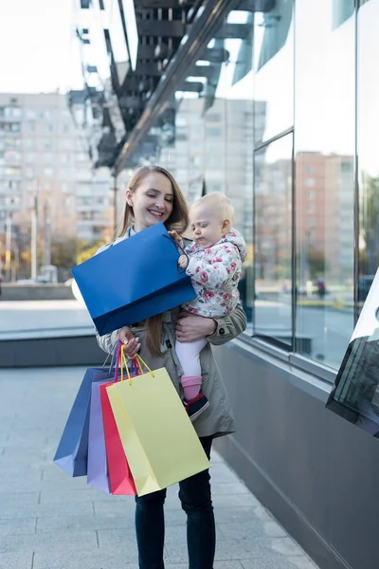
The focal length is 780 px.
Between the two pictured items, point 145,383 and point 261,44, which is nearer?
point 145,383

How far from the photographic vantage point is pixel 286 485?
13.4ft

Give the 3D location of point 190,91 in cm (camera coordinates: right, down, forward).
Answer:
(2, -235, 949)

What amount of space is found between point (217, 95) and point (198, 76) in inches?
35.2

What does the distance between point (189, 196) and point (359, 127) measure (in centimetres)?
650

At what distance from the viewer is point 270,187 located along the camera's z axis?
9219 millimetres

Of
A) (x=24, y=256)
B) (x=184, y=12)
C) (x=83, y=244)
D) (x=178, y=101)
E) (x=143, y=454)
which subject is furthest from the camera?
(x=24, y=256)

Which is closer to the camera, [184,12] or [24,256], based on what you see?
[184,12]

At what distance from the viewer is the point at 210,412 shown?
292 centimetres

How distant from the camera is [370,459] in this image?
297 cm

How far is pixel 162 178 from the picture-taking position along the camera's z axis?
2969 mm

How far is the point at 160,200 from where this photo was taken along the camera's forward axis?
9.77 feet

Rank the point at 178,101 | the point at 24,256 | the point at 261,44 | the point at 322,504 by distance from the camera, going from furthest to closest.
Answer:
the point at 24,256, the point at 178,101, the point at 261,44, the point at 322,504

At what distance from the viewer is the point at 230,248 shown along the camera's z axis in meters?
2.78

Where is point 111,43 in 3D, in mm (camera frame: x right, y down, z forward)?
(-992, -3059, 9891)

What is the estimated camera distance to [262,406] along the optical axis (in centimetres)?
464

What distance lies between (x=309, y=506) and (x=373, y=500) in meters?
0.81

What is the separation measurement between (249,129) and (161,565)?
3.91 metres

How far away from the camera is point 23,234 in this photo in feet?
227

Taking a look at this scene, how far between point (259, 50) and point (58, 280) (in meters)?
60.0

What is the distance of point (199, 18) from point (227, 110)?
87 centimetres

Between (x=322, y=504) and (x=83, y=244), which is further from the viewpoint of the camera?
(x=83, y=244)

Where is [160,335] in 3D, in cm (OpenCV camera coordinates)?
(-11, 19, 288)
